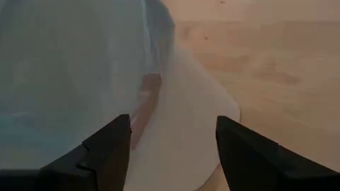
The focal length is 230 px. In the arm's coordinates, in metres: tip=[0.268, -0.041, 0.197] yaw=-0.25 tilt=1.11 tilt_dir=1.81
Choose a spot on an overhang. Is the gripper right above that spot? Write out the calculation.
Overhang: pixel (28, 51)
Where the gripper would land: (293, 180)
Offset right in the image ≈ -0.053 m
Offset up in the image ≈ 0.042 m
Image right, in the arm's axes = (cos(yaw), sin(yaw)) = (cos(-0.25), sin(-0.25)) = (0.969, -0.247)
Image up, in the arm's axes = (-sin(yaw), cos(yaw)) = (0.247, 0.969)
Move = offset right × image right + offset up × image up = -0.053 × (0.969, -0.247) + 0.042 × (0.247, 0.969) = (-0.041, 0.054) m
Target = tip + move = (0.268, -0.041) + (-0.041, 0.054) = (0.227, 0.013) m
Distance to move = √((-0.041)² + 0.054²) = 0.068 m
Lined up (within 0.02 m)? 0.068 ≥ 0.02, so no
